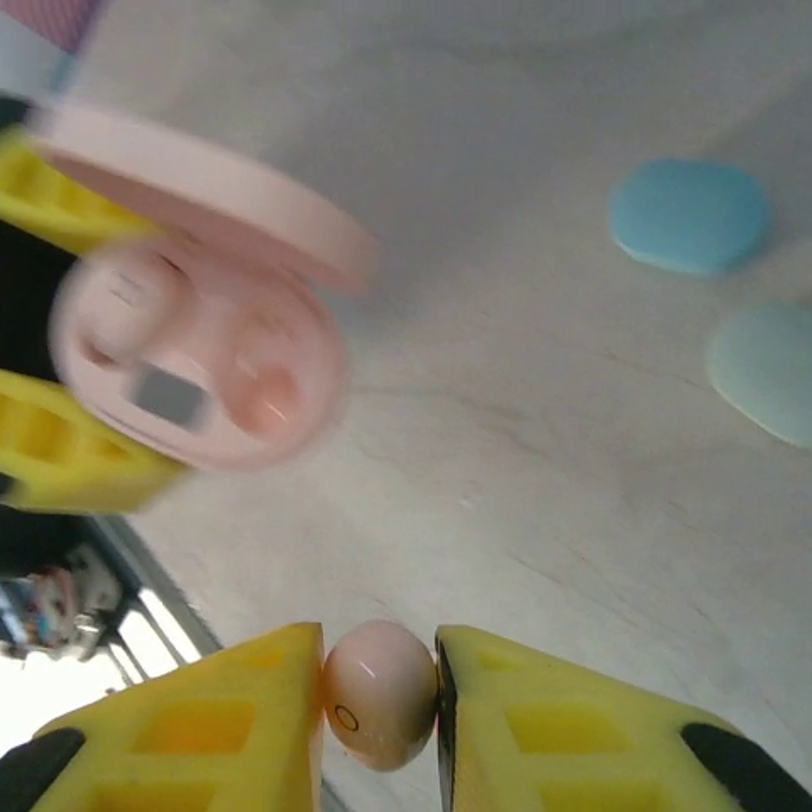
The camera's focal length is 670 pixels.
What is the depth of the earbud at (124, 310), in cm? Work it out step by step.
True size ≈ 2.1 cm
Endpoints: (99, 353), (154, 259)
Size in the image = sqrt((154 - 99)^2 + (353 - 259)^2) = 109 px
Distance from the camera = focal length * true size / size in the image = 670 * 2.1 / 109 = 12.9 cm
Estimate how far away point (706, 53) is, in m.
0.286
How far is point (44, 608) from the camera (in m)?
0.467
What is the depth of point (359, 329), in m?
0.367
